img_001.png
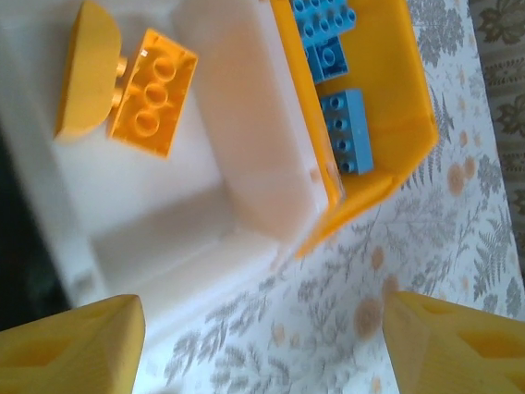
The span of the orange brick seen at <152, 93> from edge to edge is 0.033 m.
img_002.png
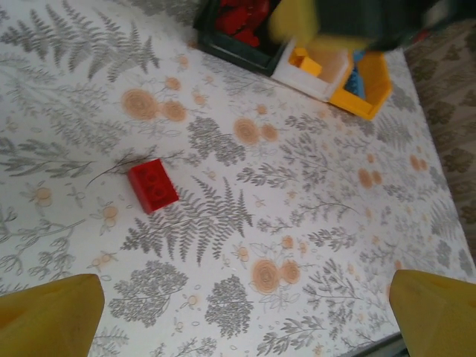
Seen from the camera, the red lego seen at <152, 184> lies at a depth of 0.289 m.
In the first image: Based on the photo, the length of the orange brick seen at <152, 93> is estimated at 0.060 m.
